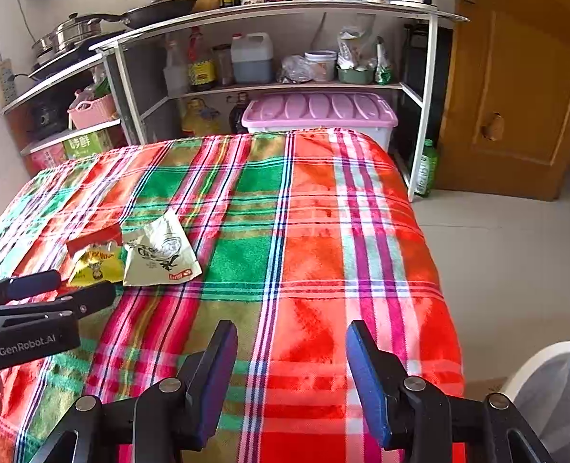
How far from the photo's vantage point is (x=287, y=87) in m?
1.054

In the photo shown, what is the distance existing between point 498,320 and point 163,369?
0.888 meters

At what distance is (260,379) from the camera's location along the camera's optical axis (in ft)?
0.457

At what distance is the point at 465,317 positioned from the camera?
2.276 ft

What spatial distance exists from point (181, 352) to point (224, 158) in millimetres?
232

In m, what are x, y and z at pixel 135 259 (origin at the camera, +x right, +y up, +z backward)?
(-0.108, -0.018, -0.193)

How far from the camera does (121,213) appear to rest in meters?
0.269

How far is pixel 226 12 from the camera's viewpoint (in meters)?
0.668

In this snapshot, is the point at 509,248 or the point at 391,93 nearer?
the point at 509,248

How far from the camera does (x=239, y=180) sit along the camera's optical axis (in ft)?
0.945

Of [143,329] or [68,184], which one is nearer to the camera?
[143,329]

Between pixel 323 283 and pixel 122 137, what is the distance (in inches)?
51.78

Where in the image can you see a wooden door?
(525,64)

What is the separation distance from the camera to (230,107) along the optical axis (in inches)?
47.55

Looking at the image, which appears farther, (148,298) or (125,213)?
(125,213)

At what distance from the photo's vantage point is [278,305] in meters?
0.175

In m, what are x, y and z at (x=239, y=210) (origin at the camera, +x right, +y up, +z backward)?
(-0.039, 0.018, -0.251)

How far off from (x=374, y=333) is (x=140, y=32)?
1002mm
